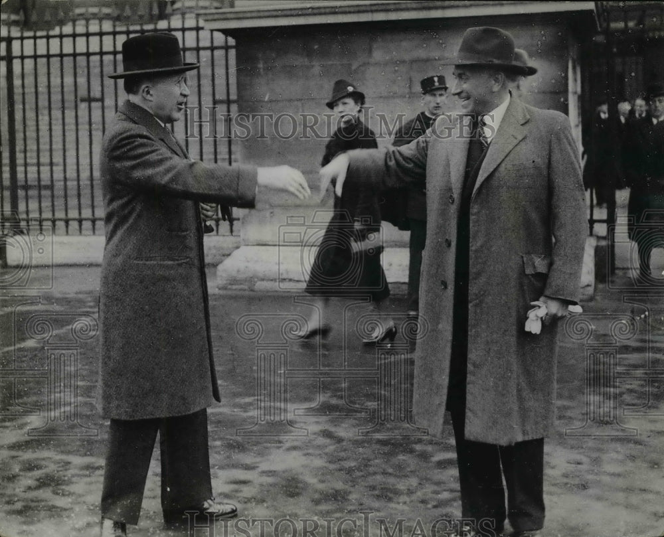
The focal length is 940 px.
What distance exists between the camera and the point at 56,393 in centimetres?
584

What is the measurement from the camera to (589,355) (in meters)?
6.64

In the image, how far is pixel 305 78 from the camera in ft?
30.0

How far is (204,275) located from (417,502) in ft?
4.35

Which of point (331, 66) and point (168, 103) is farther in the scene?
point (331, 66)

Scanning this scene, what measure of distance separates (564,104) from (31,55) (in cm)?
602

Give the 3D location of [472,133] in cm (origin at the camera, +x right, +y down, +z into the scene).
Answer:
(53, -51, 357)

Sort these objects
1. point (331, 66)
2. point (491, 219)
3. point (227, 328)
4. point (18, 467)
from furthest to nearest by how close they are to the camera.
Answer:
point (331, 66) → point (227, 328) → point (18, 467) → point (491, 219)

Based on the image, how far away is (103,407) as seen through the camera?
3619 millimetres

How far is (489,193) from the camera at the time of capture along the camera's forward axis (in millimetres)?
3469

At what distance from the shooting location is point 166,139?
3.64 metres

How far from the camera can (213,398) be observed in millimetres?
3922

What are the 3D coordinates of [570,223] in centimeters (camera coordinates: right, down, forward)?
(87, -16, 343)

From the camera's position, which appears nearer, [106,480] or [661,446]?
[106,480]

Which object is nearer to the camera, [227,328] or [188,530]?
[188,530]

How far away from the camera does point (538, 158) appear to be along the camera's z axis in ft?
11.4

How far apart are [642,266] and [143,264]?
20.0ft

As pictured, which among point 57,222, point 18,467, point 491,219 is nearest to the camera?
point 491,219

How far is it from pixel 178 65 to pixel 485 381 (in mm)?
1672

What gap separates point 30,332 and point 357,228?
2.68 m

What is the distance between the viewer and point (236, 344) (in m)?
7.03

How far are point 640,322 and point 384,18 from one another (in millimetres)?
3591

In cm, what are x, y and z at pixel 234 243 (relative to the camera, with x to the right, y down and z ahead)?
(-115, -29, 1103)
